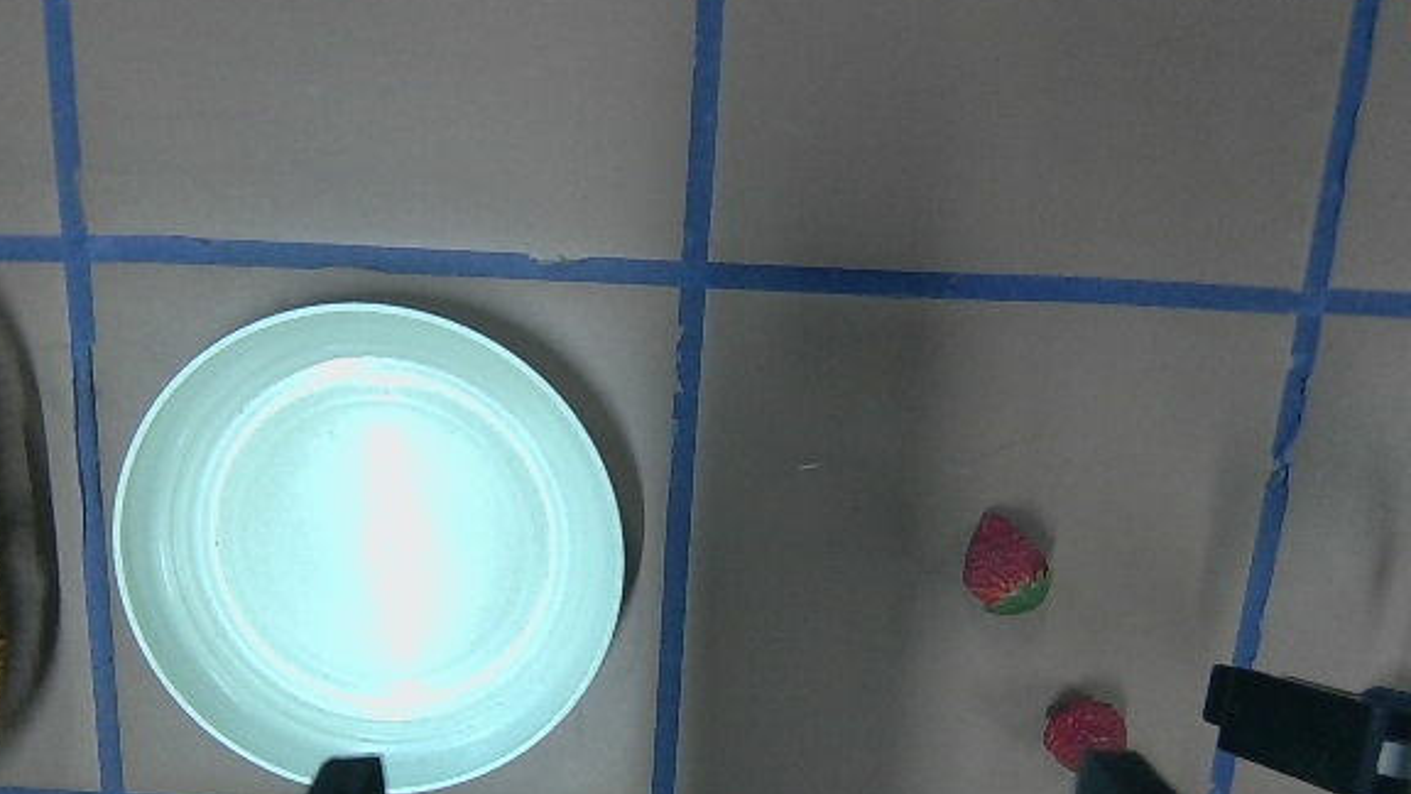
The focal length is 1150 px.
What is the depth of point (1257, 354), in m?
0.45
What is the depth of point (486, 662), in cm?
47.1
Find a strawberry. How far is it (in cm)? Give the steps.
Position in the image: (1005, 567)
Endpoints: (973, 539), (1037, 604)
Apparent span = √((1037 − 973)² + (604 − 539)²) = 91 px
Actual span ≈ 3.5 cm
Distance from the camera = focal length × actual span / apparent span = 1150 × 3.5 / 91 = 44.2 cm
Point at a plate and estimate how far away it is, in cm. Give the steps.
Position in the image: (368, 523)
Endpoints: (117, 516), (620, 576)
Apparent span = √((620 − 117)² + (576 − 516)²) = 507 px
Actual span ≈ 19.7 cm
Distance from the camera = focal length × actual span / apparent span = 1150 × 19.7 / 507 = 44.7 cm
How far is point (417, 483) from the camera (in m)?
0.46
